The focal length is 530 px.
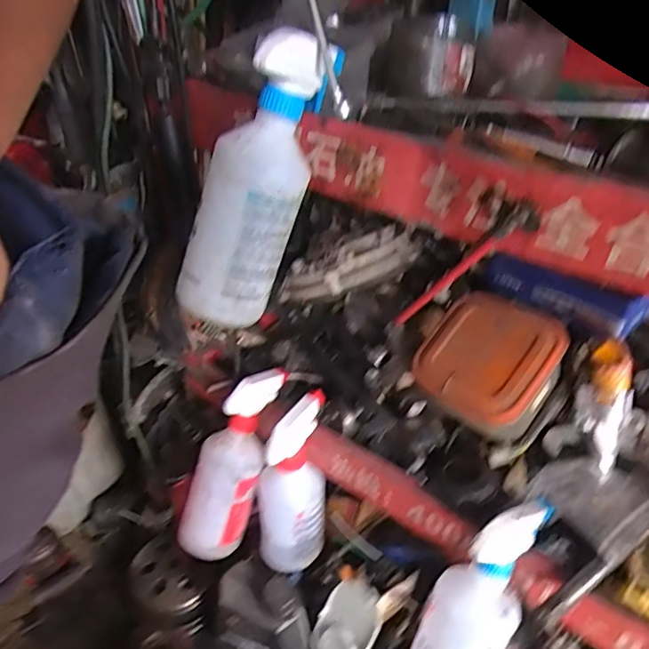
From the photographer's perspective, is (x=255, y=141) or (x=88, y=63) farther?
(x=88, y=63)

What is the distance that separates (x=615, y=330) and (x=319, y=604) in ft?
1.697

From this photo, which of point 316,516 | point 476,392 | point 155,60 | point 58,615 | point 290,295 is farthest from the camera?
point 58,615

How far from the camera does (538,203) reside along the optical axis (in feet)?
1.034

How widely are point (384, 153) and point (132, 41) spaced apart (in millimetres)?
268

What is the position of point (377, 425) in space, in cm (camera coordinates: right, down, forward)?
(5.3, 10.1, 53.2)

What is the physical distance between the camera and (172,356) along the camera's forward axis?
64.6 centimetres

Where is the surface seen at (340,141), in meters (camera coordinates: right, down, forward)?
(0.011, -0.132, 0.384)

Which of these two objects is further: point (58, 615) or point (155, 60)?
point (58, 615)

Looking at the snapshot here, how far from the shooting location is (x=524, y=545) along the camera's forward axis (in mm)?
453

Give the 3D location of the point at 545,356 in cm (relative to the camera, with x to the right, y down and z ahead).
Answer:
(19.5, 2.8, 47.0)

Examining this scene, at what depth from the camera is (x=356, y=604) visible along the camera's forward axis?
68.4 centimetres

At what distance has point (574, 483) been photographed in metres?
0.477

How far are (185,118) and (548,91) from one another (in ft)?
1.128

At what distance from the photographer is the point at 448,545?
51.5cm

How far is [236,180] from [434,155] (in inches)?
5.27

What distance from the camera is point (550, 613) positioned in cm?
42.7

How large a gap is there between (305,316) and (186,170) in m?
0.319

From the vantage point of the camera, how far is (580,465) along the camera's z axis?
18.93 inches

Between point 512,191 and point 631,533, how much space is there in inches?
11.72

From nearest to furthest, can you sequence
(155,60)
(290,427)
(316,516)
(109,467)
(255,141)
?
(255,141) → (155,60) → (290,427) → (316,516) → (109,467)

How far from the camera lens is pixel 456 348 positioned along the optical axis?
0.507 m
